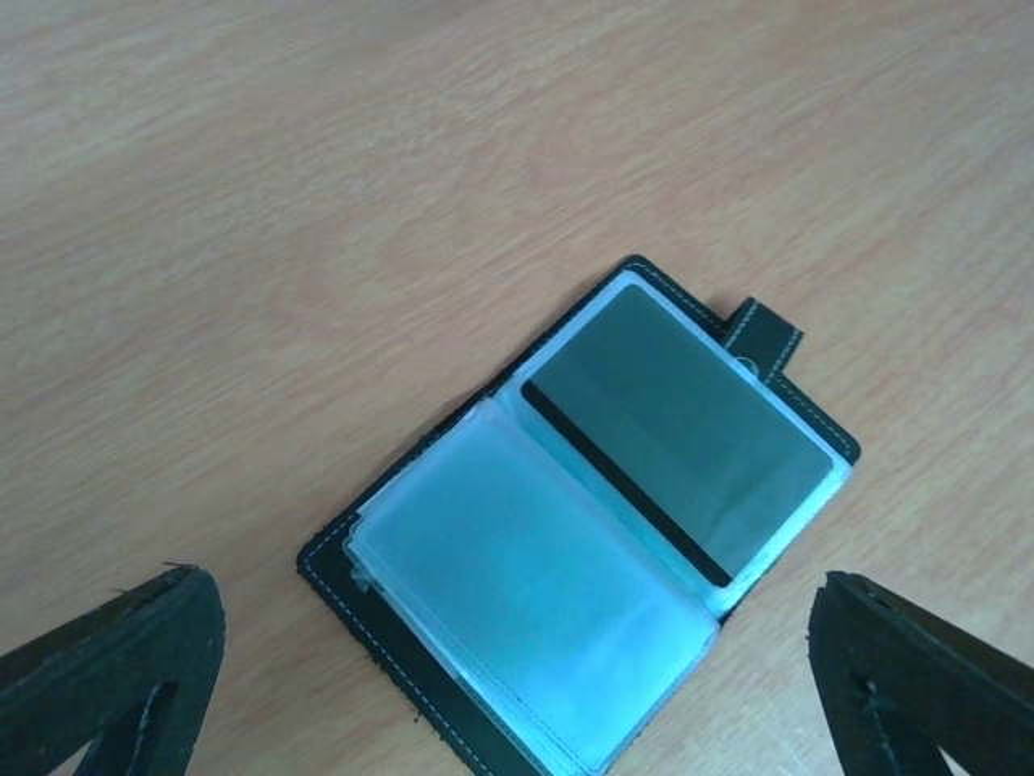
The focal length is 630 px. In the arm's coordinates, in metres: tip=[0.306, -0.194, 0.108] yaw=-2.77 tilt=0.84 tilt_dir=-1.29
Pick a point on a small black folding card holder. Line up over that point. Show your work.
Small black folding card holder: at (540, 569)
Going straight down, the gripper lands at: (487, 619)
Offset right in the picture: about 0.015 m
Offset up in the picture: about 0.014 m
Picture right, in the arm's axes = (cos(yaw), sin(yaw)) = (cos(-2.77), sin(-2.77)) = (-0.932, -0.363)
Picture up, in the arm's axes = (-sin(yaw), cos(yaw)) = (0.363, -0.932)
Move = offset right * picture right + offset up * picture up = 0.015 * (-0.932, -0.363) + 0.014 * (0.363, -0.932) = (-0.009, -0.018) m
Target = tip + move = (0.306, -0.194) + (-0.009, -0.018) = (0.297, -0.212) m
Distance to move = sqrt((-0.009)^2 + (-0.018)^2) = 0.02012 m
Lined up already (within 0.02 m)? 0.02012 >= 0.02, so no
